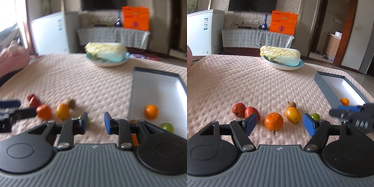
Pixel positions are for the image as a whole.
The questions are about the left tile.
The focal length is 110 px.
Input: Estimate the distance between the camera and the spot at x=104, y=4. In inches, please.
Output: 58.7 in
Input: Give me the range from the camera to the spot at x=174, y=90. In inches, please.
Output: 10.8 in
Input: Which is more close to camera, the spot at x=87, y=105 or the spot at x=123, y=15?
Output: the spot at x=87, y=105
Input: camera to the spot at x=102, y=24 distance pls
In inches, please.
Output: 72.1 in
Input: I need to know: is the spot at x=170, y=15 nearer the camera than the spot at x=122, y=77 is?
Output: nope
